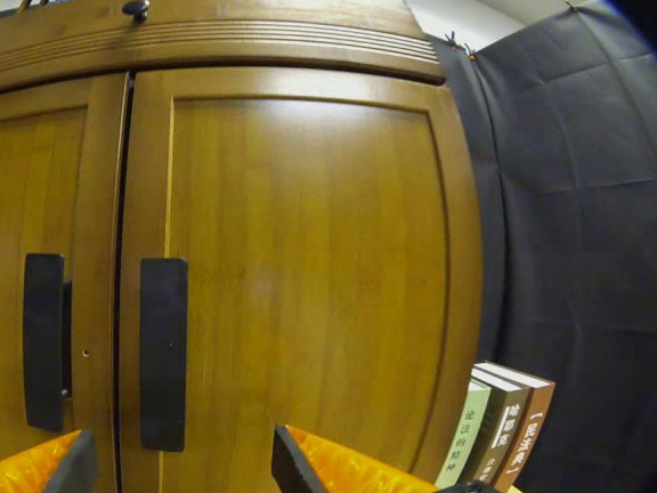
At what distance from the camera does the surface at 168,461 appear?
222 millimeters, roughly.

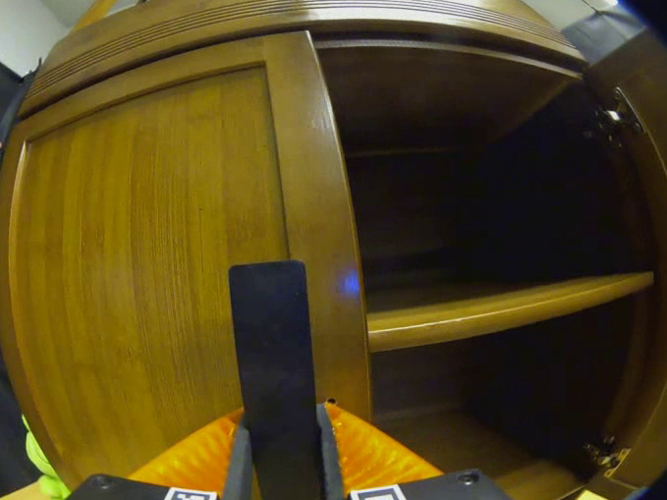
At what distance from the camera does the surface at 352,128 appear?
397 millimeters, roughly.

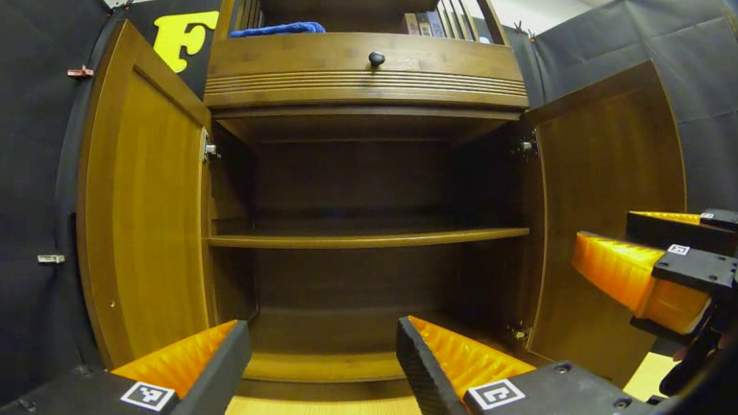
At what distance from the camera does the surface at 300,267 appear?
836 millimeters, roughly.

